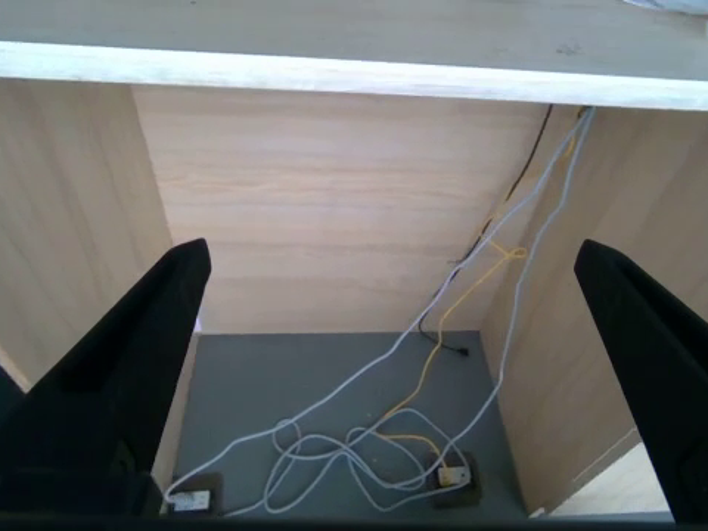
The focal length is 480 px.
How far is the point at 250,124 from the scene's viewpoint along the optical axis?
2.663 ft

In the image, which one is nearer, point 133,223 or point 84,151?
point 84,151

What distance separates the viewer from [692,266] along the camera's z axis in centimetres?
60.4

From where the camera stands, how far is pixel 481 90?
23.8cm

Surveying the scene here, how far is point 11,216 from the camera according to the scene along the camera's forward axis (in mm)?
434

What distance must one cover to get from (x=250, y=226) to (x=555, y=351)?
2.041 feet

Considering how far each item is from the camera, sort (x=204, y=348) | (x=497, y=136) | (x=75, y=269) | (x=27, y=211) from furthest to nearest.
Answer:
(x=204, y=348) > (x=497, y=136) > (x=75, y=269) > (x=27, y=211)

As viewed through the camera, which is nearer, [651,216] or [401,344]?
[651,216]

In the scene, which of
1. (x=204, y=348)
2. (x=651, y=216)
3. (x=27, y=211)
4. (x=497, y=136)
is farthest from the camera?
(x=204, y=348)

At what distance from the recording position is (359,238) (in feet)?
3.305

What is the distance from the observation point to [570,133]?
2.672 ft

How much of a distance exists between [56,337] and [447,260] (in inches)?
30.01

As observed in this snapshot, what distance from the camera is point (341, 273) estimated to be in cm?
108.4

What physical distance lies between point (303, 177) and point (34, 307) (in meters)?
0.514

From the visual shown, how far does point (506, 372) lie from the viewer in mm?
1101

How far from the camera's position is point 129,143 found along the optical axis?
2.441 feet

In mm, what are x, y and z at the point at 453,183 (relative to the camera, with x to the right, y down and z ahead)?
(187, -150, 922)

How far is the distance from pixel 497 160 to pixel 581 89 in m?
0.675

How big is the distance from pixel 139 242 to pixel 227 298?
363mm

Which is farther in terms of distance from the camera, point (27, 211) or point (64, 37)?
point (27, 211)

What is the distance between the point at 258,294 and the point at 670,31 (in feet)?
3.067

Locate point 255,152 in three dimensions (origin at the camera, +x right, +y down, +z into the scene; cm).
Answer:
(-16.5, -19.0, 85.0)

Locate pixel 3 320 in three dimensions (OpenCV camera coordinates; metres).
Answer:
(-0.291, 0.046, 0.417)
